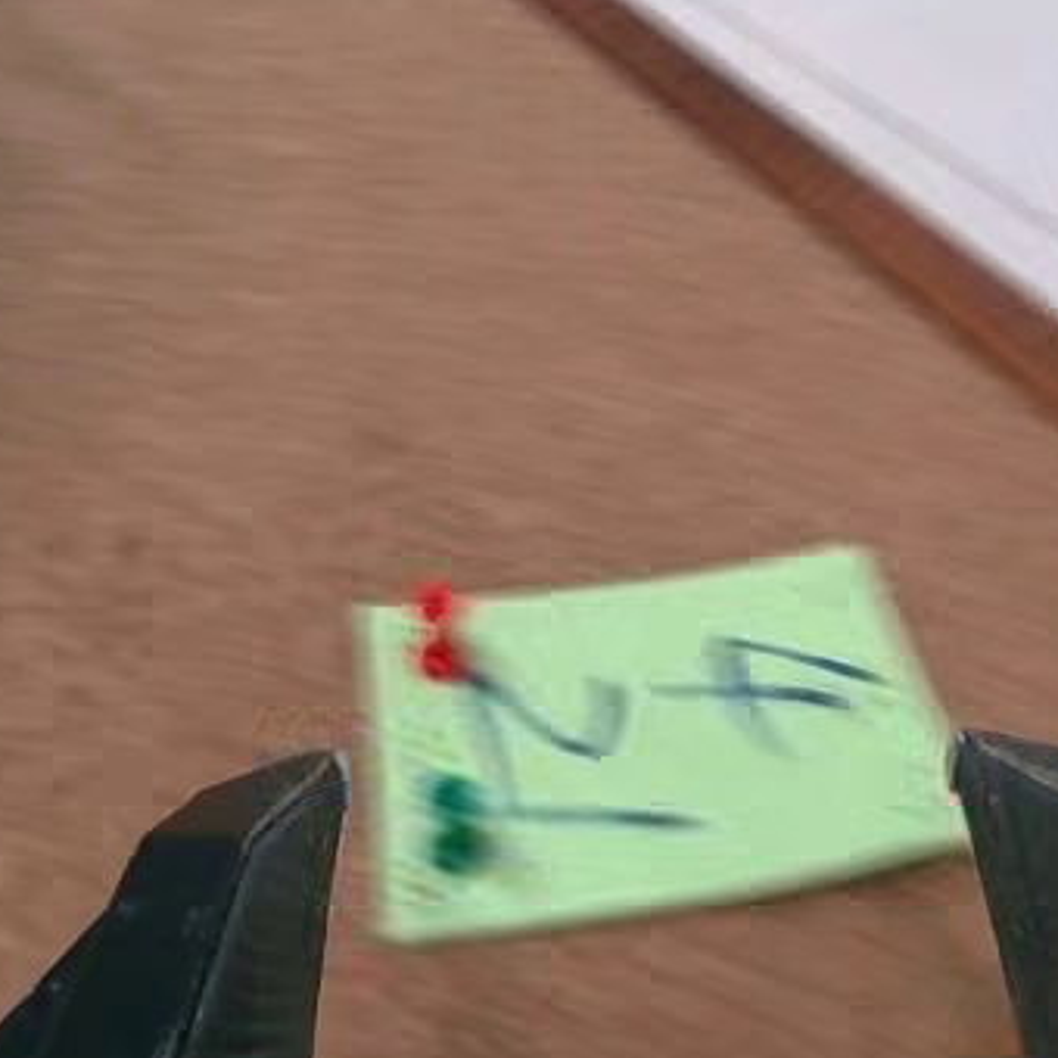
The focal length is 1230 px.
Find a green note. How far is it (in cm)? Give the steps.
Location: (714, 735)
Opposite edges: (370, 779), (938, 706)
Size in the image = sqrt((938 - 370)^2 + (779 - 706)^2) = 573 px
Real size ≈ 8.1 cm
Distance from the camera = focal length * real size / size in the image = 1230 * 8.1 / 573 = 17.4 cm
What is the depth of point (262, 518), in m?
0.192
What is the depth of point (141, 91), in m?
0.256
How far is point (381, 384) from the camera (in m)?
0.209
